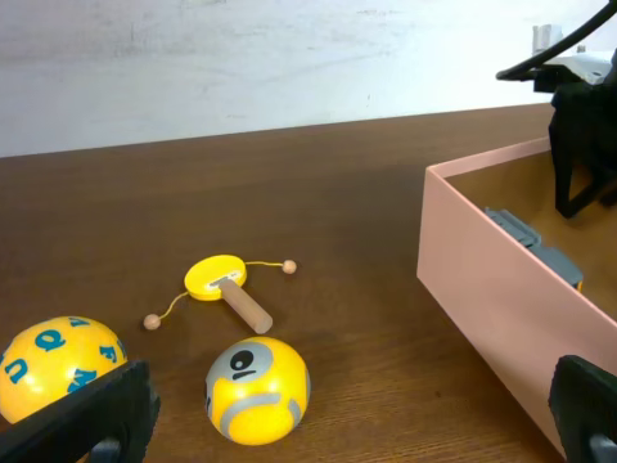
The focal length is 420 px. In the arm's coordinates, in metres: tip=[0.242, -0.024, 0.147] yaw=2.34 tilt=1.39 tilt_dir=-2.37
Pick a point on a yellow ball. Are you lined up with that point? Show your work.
Yellow ball: at (66, 351)
Where the gripper would land if lowered vertically: below the picture
Gap right in the picture ≈ -0.159 m
Gap up in the picture ≈ 0.084 m
Picture right, in the arm's axes = (cos(yaw), sin(yaw)) = (cos(2.34), sin(2.34)) = (-0.696, 0.718)
Picture up, in the arm's axes = (-sin(yaw), cos(yaw)) = (-0.718, -0.696)
Move = gap right * picture right + gap up * picture up = -0.159 * (-0.696, 0.718) + 0.084 * (-0.718, -0.696) = (0.050, -0.173) m
Target = tip + move = (0.242, -0.024) + (0.050, -0.173) = (0.292, -0.197) m
Distance to move = sqrt(0.050^2 + (-0.173)^2) = 0.180 m
Lined up (within 0.02 m)? 0.180 >= 0.02, so no
